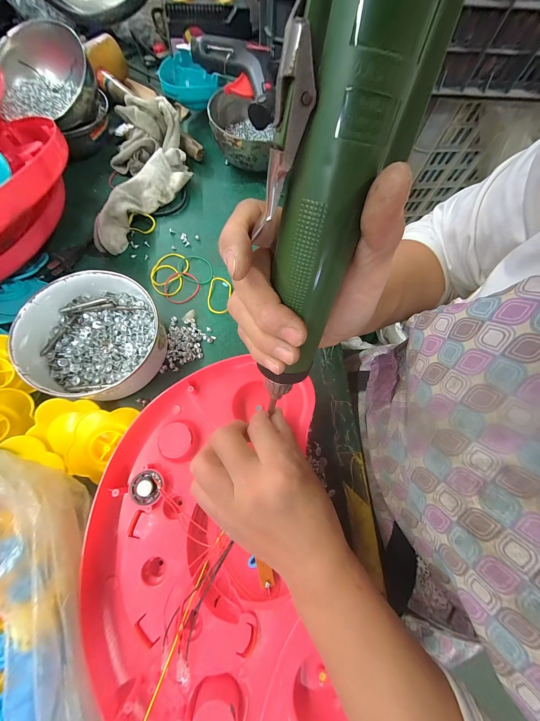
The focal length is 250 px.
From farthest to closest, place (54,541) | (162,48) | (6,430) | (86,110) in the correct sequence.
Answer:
(162,48) > (86,110) > (6,430) > (54,541)

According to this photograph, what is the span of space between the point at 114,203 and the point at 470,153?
75.6 cm

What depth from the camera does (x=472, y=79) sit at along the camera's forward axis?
1.353 feet

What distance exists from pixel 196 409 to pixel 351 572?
188 mm

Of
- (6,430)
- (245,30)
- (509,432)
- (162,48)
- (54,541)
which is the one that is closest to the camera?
(509,432)

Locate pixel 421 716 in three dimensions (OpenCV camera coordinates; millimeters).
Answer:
(80, 188, 128)

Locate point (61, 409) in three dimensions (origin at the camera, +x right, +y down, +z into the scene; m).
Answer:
(-0.223, 0.052, 0.259)

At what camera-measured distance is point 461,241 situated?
0.781 feet

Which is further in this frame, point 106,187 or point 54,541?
point 106,187

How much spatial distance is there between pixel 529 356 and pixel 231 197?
0.43 metres

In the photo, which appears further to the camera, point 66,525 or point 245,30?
point 245,30

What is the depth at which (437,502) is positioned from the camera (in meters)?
0.17

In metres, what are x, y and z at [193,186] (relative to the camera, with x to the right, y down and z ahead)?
(-0.125, -0.281, 0.406)

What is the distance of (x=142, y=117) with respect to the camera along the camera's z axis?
37.6 cm

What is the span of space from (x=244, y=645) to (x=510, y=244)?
386mm

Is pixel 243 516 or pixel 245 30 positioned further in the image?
pixel 245 30

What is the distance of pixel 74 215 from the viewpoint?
367mm

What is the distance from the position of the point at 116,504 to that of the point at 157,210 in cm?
38.9

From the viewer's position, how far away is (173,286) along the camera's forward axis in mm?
343

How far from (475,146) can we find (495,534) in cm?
78.2

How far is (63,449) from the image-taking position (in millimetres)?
260

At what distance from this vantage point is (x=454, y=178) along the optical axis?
2.101 feet

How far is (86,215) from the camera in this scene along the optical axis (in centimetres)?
37.5
